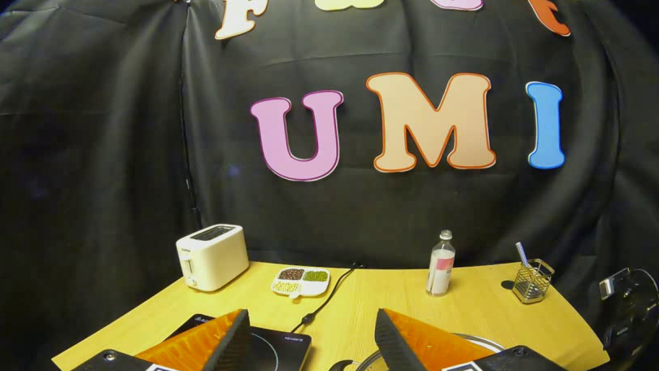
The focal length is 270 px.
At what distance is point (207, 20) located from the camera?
29.81 inches

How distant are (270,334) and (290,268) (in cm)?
35.6

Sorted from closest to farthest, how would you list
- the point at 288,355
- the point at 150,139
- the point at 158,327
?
the point at 288,355
the point at 158,327
the point at 150,139

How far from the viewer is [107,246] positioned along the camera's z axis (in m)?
0.536

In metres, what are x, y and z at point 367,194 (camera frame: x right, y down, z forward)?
(0.108, 0.027, 0.732)

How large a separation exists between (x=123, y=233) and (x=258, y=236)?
18.28 inches

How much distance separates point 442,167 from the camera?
655 millimetres

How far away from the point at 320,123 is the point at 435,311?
62.9 centimetres

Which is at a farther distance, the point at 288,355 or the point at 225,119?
the point at 225,119

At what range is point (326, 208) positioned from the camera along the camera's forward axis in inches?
30.73

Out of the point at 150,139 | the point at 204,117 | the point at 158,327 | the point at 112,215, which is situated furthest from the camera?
the point at 204,117

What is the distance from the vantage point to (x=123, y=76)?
569mm

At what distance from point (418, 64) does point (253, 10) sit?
60.0cm

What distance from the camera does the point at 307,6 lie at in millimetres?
650

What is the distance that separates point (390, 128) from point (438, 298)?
20.23 inches

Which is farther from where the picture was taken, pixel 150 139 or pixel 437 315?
pixel 150 139

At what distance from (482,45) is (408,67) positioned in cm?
25.8

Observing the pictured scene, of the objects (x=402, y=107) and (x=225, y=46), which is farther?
(x=225, y=46)

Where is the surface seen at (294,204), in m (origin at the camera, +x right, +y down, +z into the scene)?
(-0.108, 0.067, 0.807)

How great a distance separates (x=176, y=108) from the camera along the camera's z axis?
808 millimetres

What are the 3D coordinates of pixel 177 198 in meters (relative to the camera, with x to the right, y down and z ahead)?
(-0.540, 0.044, 0.818)

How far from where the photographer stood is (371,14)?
608 millimetres

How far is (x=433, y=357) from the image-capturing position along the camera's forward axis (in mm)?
85
